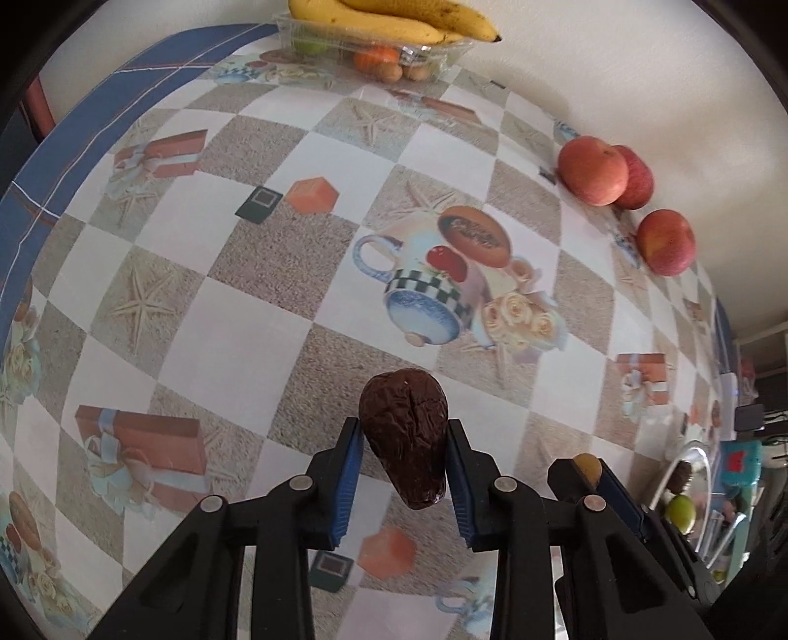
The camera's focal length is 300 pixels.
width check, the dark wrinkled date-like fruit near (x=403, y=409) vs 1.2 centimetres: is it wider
yep
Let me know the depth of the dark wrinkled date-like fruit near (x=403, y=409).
10.5 centimetres
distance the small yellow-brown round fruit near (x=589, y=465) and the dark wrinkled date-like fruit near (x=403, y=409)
11.1 centimetres
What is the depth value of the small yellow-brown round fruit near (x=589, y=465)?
12.9 centimetres
